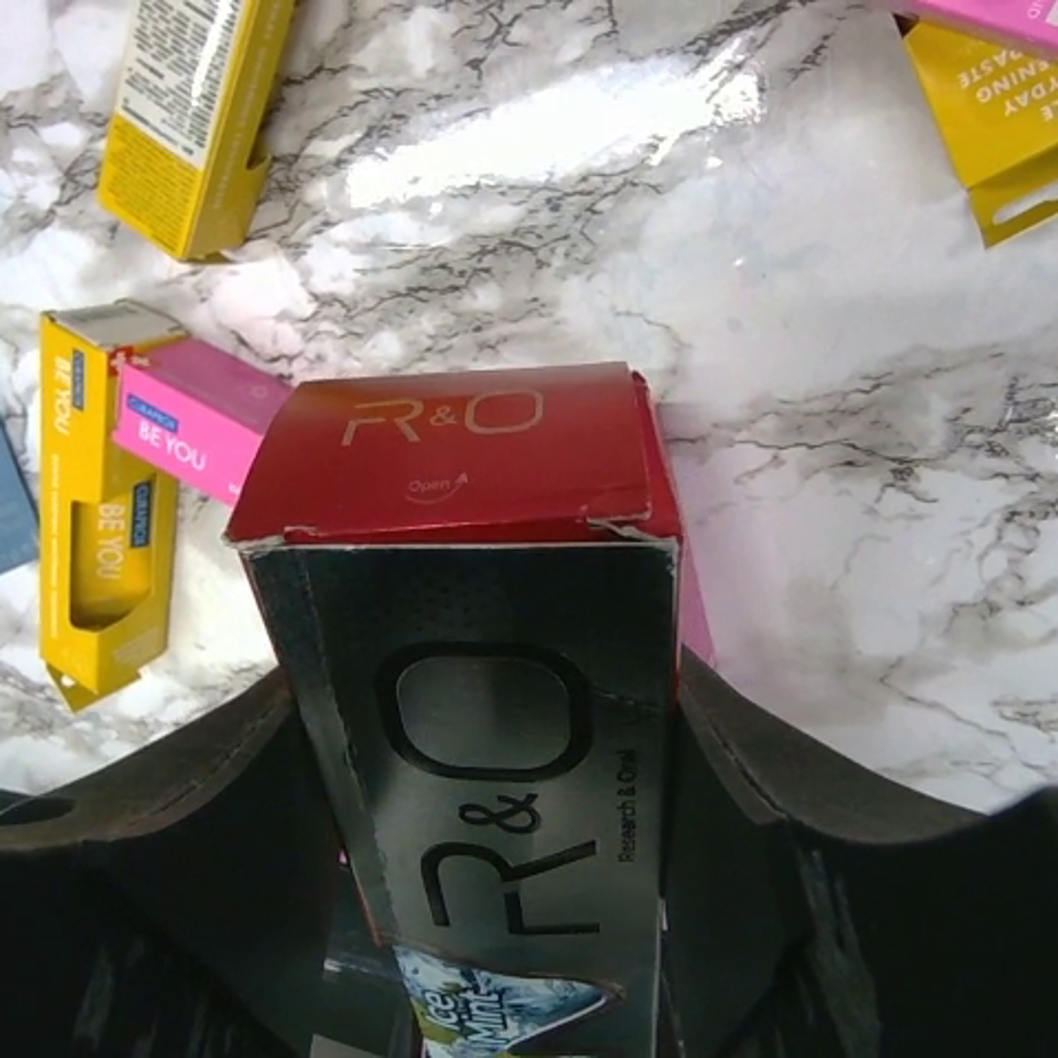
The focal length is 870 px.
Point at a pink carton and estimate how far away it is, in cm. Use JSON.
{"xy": [199, 408], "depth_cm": 28.2}
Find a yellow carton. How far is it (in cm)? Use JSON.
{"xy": [184, 159], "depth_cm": 25.1}
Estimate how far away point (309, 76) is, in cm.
26.2
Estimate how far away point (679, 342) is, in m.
0.25
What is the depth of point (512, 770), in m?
0.11
